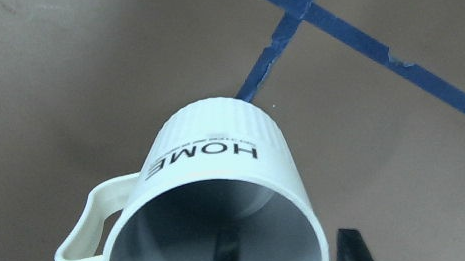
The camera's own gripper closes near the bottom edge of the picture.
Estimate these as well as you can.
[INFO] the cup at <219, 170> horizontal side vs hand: Left.
